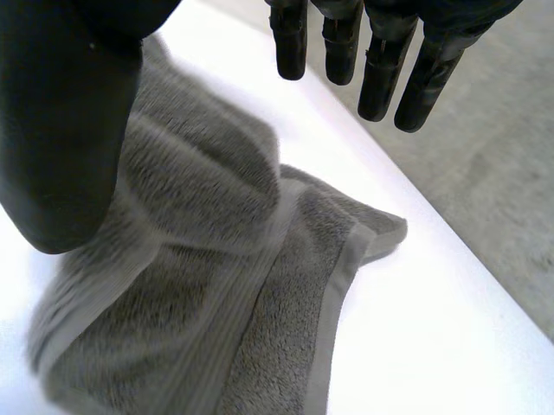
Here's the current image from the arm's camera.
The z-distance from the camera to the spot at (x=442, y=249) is 51.3cm.
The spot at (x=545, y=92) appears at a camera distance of 52.9cm.
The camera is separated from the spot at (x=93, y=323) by 16.0cm.
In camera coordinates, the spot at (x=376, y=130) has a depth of 73.6cm.
